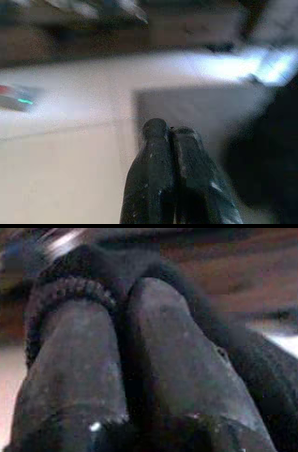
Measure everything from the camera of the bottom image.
Q1. Depth to the garment at column 70, row 291, please.
A1. 8.1 centimetres

Q2. distance from camera to the point at column 53, row 248?
A2. 105.7 centimetres

Q3. Work out which of the point at column 65, row 228 and the point at column 80, row 291 is closer to the camera.
A3. The point at column 80, row 291

Q4. Would you say the point at column 185, row 331 sits under 13 centimetres away from the camera? (Y/N)
A4. Y

Q5. So how far away from us is the point at column 77, row 273 in this picture?
A5. 8.5 centimetres

